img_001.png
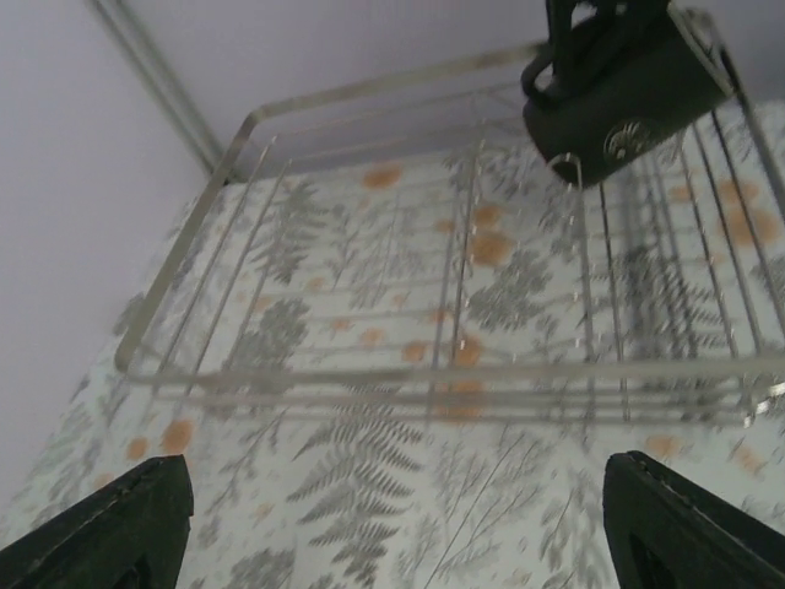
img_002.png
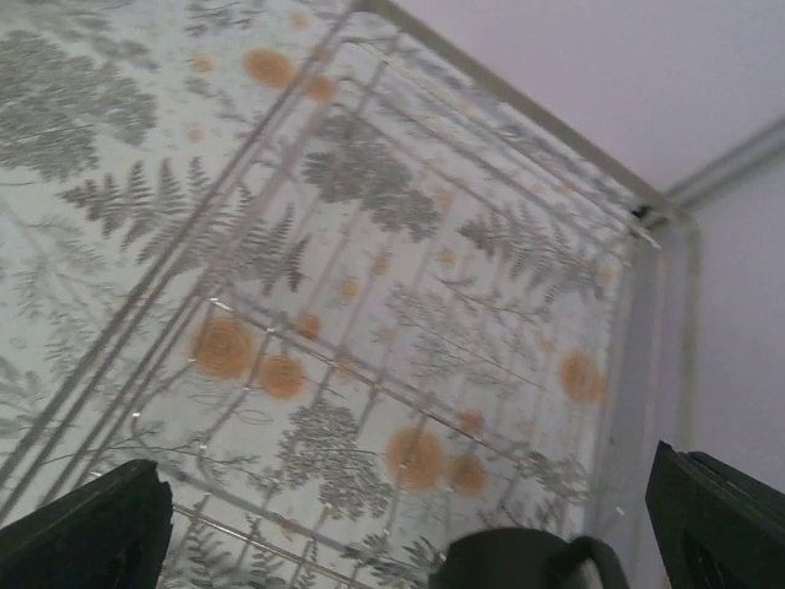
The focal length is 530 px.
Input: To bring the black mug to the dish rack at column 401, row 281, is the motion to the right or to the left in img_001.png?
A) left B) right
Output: A) left
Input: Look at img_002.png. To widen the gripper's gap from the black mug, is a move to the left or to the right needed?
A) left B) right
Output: A) left
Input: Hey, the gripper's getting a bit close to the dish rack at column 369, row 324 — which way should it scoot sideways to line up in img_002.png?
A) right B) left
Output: B) left
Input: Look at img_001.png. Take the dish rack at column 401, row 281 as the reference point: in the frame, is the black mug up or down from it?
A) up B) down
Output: A) up
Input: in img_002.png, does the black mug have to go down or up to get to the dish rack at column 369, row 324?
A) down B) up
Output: B) up
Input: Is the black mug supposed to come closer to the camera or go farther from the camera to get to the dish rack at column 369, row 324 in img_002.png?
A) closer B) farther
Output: B) farther
